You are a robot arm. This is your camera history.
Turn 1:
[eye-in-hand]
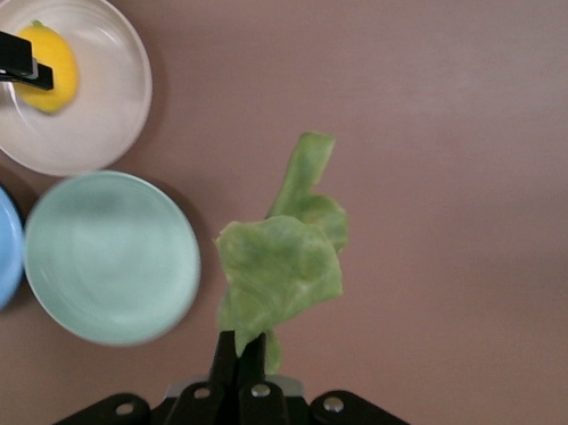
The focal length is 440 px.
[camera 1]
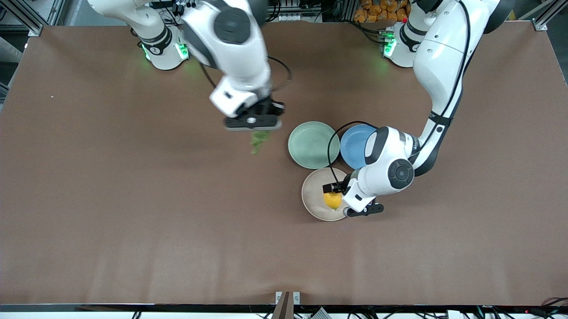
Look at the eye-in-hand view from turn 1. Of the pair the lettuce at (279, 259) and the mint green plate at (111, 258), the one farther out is the mint green plate.
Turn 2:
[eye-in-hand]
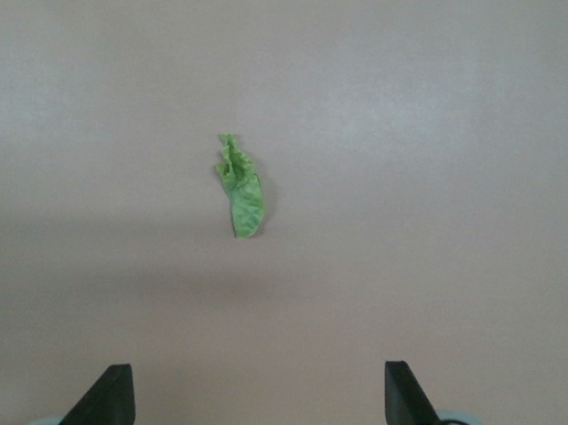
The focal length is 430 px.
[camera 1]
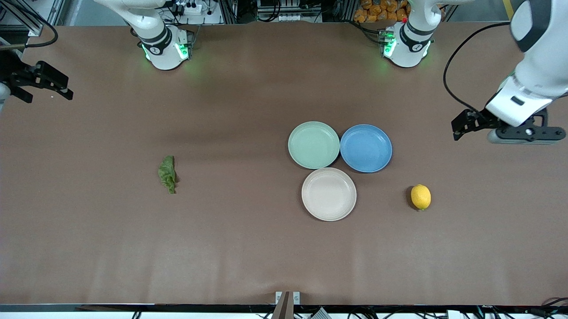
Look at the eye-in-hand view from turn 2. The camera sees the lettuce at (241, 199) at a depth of 617 mm.
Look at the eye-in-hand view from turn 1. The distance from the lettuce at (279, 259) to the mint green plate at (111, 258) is 408 mm.
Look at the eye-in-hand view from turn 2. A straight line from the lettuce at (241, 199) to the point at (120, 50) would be 274 mm long.
